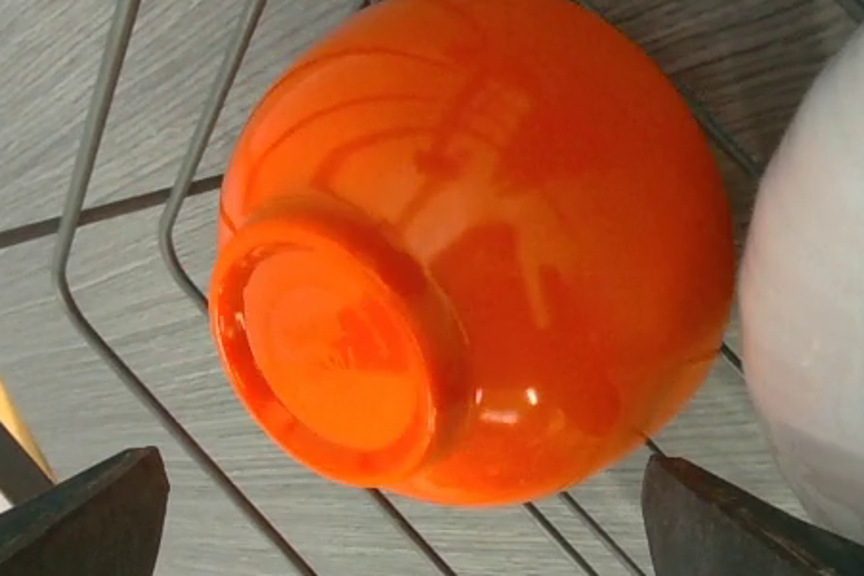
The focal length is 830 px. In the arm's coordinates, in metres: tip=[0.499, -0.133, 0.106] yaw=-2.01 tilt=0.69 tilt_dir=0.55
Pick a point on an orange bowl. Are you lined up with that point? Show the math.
Orange bowl: pixel (469, 289)
Spot straight below the gripper: (399, 465)
Error right in the picture ≈ 0.013 m
Error up in the picture ≈ 0.037 m
Picture right, in the arm's axes = (cos(yaw), sin(yaw)) = (cos(-2.01), sin(-2.01)) = (-0.425, -0.905)
Picture up, in the arm's axes = (-sin(yaw), cos(yaw)) = (0.905, -0.425)
Move = error right × picture right + error up × picture up = 0.013 × (-0.425, -0.905) + 0.037 × (0.905, -0.425) = (0.028, -0.027) m
Target = tip + move = (0.499, -0.133) + (0.028, -0.027) = (0.527, -0.160) m
Length of the move = √(0.028² + (-0.027)²) = 0.039 m
Lined up (within 0.02 m)? 0.039 ≥ 0.02, so no
